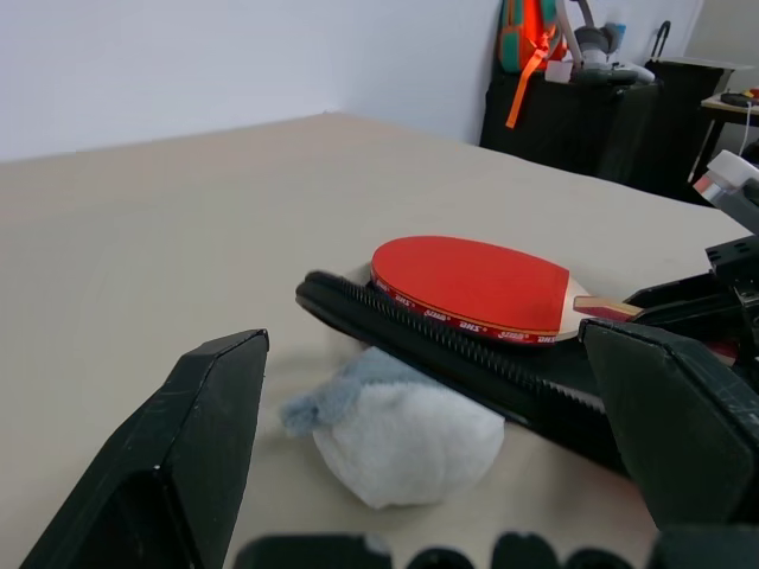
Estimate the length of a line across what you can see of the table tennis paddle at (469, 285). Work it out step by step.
Actual size ~ 14.3 cm
Edge pixels: (371, 261), (583, 314)
Apparent size = sqrt((583 - 371)**2 + (314 - 261)**2) = 219 px
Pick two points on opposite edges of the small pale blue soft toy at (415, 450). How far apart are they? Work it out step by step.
Actual size ~ 7.3 cm
Edge pixels: (310, 393), (475, 483)
Apparent size = sqrt((475 - 310)**2 + (483 - 393)**2) = 188 px
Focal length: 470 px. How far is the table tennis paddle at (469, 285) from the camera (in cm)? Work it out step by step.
Depth = focal length * actual size / apparent size = 470 * 14.3 / 219 = 30.7 cm
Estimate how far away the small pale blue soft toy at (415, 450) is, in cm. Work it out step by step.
Depth = focal length * actual size / apparent size = 470 * 7.3 / 188 = 18.2 cm
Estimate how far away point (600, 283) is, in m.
0.391
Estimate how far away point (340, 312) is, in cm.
13.2
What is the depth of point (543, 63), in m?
1.112
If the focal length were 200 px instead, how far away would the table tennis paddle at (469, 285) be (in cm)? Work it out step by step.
Depth = focal length * actual size / apparent size = 200 * 14.3 / 219 = 13.1 cm
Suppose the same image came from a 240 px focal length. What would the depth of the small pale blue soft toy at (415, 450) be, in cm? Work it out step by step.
Depth = focal length * actual size / apparent size = 240 * 7.3 / 188 = 9.3 cm
